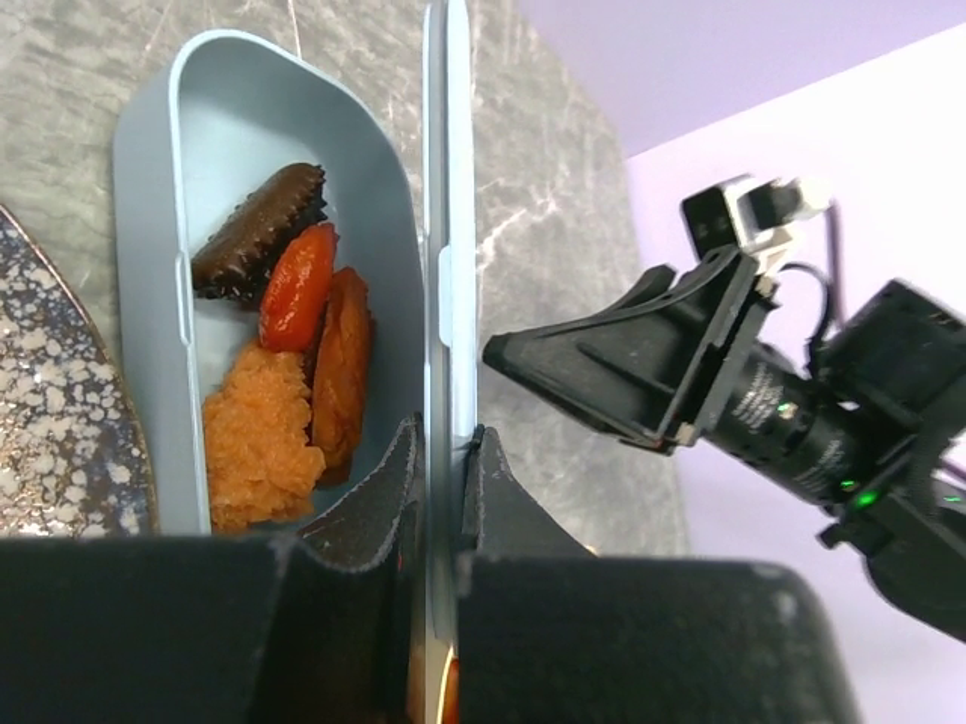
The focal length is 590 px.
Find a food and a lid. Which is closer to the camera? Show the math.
Food: at (293, 302), depth: about 20.1 cm
Lid: at (447, 202), depth: about 13.6 cm
Comparison: 13.6 < 20.1
Answer: lid
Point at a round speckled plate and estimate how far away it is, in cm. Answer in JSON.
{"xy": [76, 468], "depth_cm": 15.2}
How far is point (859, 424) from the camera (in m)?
0.303
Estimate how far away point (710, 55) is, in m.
0.621
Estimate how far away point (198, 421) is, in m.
0.151
